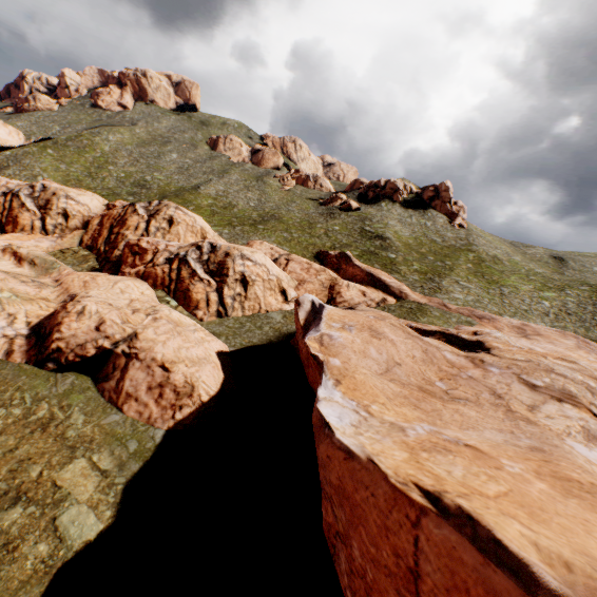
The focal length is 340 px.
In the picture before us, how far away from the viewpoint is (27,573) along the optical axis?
42.0ft

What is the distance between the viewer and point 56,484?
52.4 ft

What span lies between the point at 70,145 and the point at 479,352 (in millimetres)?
90054

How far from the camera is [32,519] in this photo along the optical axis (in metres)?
14.5

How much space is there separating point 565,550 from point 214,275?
3087 cm

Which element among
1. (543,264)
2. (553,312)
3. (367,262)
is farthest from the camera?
(543,264)

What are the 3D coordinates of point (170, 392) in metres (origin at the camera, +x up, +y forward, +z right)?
(-5.80, 20.82, -7.97)

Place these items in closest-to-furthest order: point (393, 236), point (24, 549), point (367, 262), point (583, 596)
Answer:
point (583, 596), point (24, 549), point (367, 262), point (393, 236)

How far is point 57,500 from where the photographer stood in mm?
15341

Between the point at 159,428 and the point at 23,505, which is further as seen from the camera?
the point at 159,428

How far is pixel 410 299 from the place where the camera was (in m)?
39.6

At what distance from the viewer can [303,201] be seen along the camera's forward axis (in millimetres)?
78529

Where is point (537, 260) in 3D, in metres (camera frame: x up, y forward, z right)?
(8.30, 73.00, 50.06)

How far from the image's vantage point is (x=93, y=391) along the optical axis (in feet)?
71.0

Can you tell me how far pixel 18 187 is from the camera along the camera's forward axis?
45.2 metres

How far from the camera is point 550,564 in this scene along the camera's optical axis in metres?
6.79

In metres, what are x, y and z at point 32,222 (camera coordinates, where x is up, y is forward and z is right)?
(10.35, 43.42, -35.83)

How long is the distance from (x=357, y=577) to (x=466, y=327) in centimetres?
2896

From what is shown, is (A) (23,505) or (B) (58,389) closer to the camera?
(A) (23,505)

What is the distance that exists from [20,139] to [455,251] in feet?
310

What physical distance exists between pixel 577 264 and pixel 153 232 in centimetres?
8211

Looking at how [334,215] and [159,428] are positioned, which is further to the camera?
[334,215]

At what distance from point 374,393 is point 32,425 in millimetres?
18941
